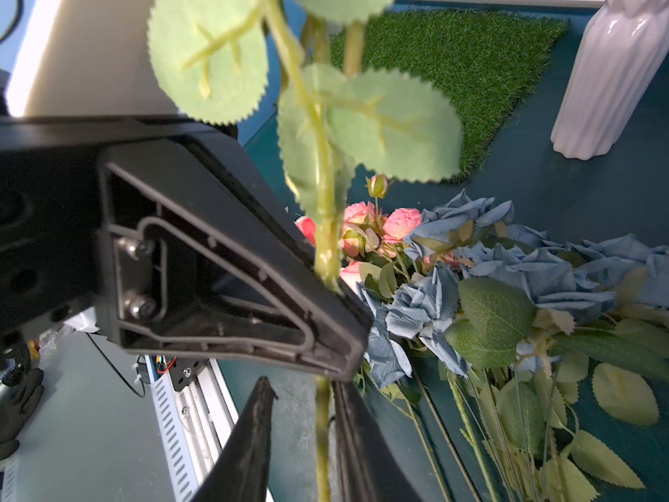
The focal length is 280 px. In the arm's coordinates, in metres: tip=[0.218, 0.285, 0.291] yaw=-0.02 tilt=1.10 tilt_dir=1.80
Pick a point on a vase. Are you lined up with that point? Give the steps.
Vase: pixel (591, 129)
Spot straight below the gripper: (410, 424)
Error right in the picture ≈ 0.245 m
Error up in the picture ≈ 0.250 m
Picture right, in the arm's axes = (cos(yaw), sin(yaw)) = (cos(-0.02), sin(-0.02)) = (1.000, -0.020)
Picture up, in the arm's axes = (-sin(yaw), cos(yaw)) = (0.020, 1.000)
Move = error right * picture right + error up * picture up = 0.245 * (1.000, -0.020) + 0.250 * (0.020, 1.000) = (0.250, 0.245) m
New position = tip + move = (0.218, 0.285) + (0.250, 0.245) = (0.468, 0.530) m
Distance to move = sqrt(0.250^2 + 0.245^2) = 0.350 m
Lined up (within 0.02 m)? 0.350 >= 0.02, so no
